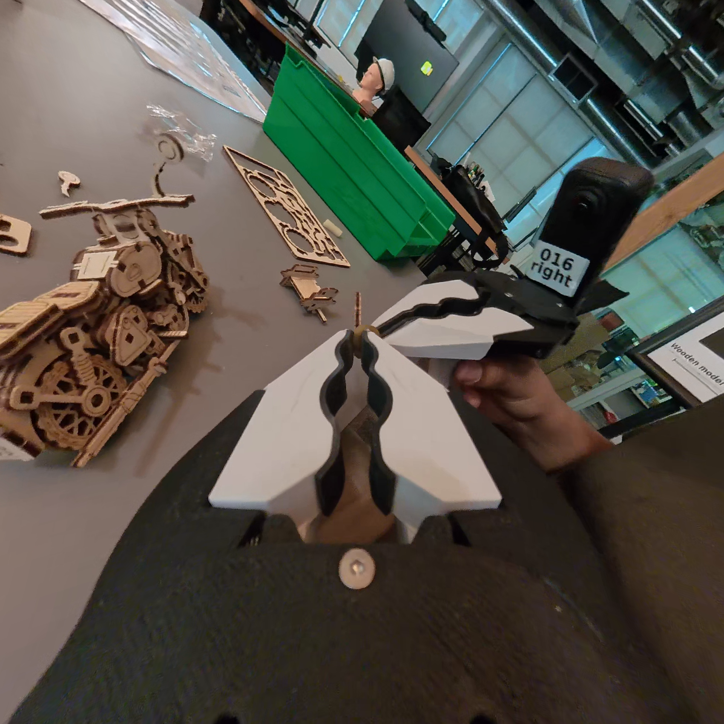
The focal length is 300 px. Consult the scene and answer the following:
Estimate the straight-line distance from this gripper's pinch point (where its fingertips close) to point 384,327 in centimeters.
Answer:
1.3

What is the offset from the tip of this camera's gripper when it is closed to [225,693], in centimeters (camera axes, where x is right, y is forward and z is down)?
(-1.7, -11.4, 5.6)

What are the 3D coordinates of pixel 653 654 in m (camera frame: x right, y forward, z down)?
(0.117, 0.122, 0.118)

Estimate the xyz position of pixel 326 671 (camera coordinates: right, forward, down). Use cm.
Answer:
(-0.5, 4.0, 4.1)

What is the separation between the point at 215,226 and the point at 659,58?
5.259 metres

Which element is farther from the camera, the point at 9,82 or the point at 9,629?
the point at 9,82

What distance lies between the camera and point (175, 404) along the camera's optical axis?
0.475 ft

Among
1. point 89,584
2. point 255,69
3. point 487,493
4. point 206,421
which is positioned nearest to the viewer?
point 487,493

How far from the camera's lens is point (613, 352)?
3.990 metres

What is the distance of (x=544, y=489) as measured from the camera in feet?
0.221

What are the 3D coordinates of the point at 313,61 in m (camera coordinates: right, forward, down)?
(-0.347, 2.178, -2.153)

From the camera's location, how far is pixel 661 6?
277.3cm

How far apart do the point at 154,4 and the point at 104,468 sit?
0.711 metres

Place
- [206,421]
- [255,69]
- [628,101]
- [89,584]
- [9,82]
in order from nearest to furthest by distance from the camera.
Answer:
[89,584] < [206,421] < [9,82] < [255,69] < [628,101]

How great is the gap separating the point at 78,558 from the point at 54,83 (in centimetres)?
31.7

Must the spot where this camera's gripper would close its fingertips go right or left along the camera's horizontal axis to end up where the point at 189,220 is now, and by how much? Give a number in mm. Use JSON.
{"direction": "left", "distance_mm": 129}

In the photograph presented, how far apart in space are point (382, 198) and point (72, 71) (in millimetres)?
304

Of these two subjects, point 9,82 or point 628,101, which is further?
point 628,101

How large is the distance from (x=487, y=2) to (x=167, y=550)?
7.582 meters

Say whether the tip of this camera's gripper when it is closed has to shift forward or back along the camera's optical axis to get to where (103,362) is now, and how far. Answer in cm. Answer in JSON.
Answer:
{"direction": "back", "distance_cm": 3.9}

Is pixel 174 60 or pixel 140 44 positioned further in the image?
pixel 174 60

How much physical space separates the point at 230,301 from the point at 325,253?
0.170 metres

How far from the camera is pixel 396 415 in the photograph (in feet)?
0.284

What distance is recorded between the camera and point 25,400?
0.087 meters

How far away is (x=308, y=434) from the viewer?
0.080 metres

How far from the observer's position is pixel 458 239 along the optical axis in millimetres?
2458

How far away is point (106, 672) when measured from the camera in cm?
4.0
